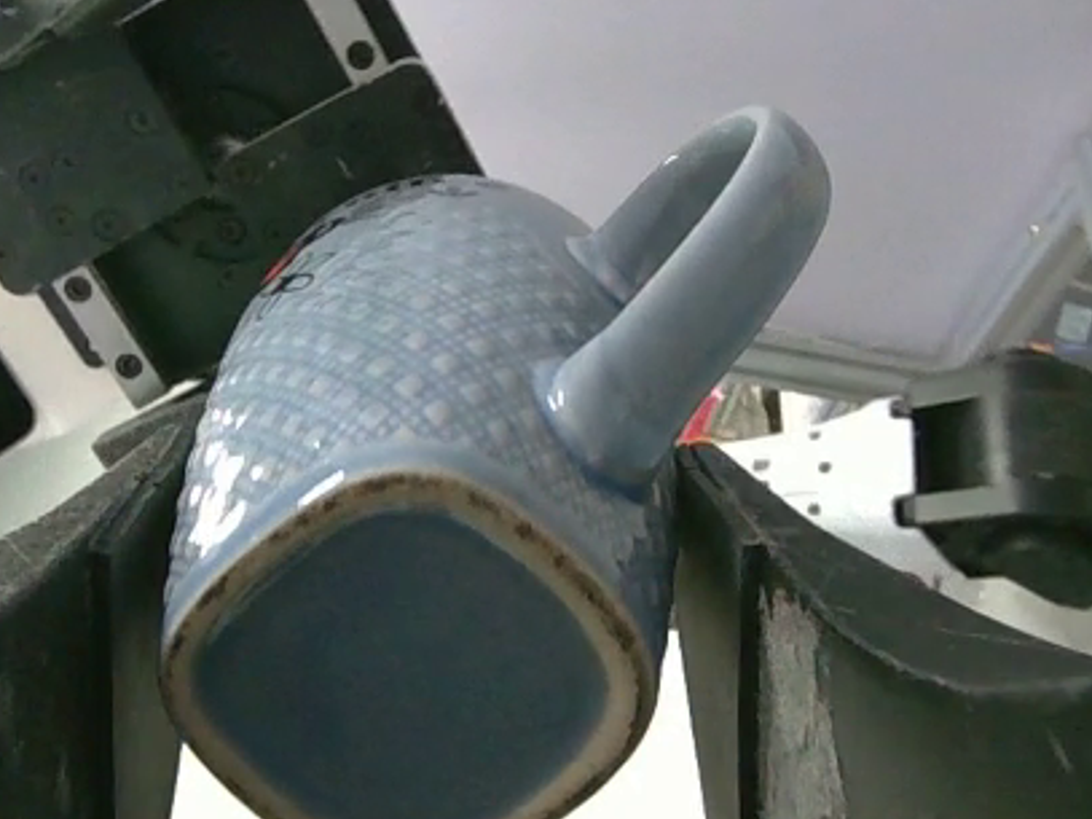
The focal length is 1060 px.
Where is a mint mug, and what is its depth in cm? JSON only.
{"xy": [425, 554], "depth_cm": 9.7}
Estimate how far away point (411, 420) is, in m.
0.102
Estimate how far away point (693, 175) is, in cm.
13.5
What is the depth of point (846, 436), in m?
0.440
